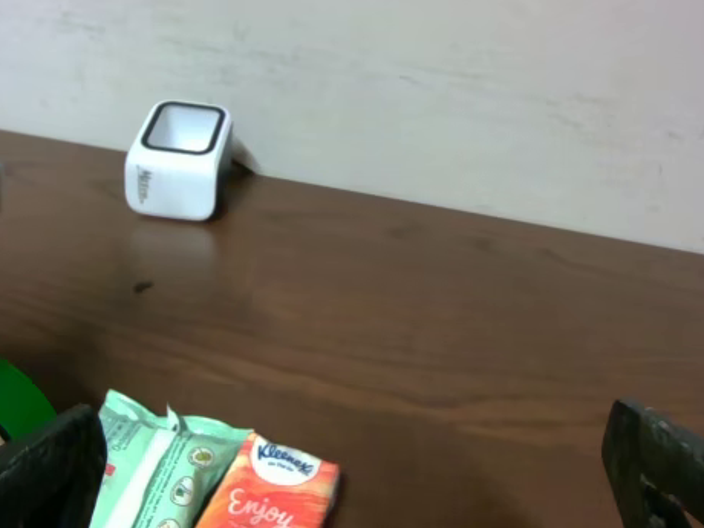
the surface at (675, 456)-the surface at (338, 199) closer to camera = surface at (675, 456)
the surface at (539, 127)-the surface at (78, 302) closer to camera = surface at (78, 302)
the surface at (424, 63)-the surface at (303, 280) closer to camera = surface at (303, 280)
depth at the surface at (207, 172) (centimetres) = 46.6
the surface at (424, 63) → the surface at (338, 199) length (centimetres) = 17.6
